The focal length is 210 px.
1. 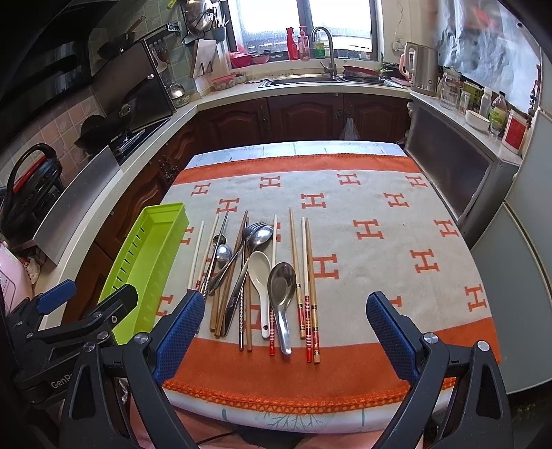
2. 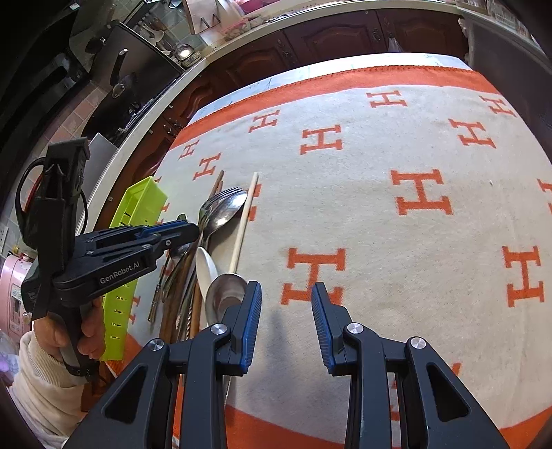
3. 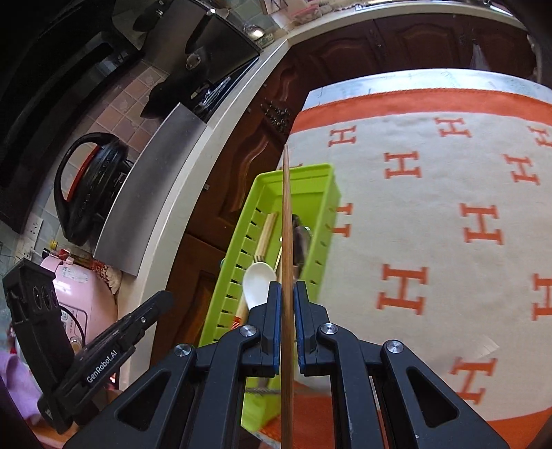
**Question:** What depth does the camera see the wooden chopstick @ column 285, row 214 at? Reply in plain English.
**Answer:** I'd estimate 160 mm.

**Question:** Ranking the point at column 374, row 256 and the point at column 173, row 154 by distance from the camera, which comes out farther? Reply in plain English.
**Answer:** I think the point at column 173, row 154.

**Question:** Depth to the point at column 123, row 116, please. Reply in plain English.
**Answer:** 584 mm, roughly.

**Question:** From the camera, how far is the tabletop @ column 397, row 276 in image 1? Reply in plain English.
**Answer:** Roughly 285 mm.

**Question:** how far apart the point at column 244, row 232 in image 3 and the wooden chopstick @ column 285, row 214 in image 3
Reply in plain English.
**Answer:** Approximately 128 mm.

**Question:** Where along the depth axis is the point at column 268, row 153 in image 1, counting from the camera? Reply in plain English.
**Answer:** It's 566 mm away.

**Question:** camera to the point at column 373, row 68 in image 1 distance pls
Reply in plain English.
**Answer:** I'd say 1057 mm.

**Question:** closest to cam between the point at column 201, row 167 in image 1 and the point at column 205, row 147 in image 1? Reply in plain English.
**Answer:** The point at column 201, row 167 in image 1, by the look of it.

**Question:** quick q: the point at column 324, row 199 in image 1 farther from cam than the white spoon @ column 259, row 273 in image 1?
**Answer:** Yes.

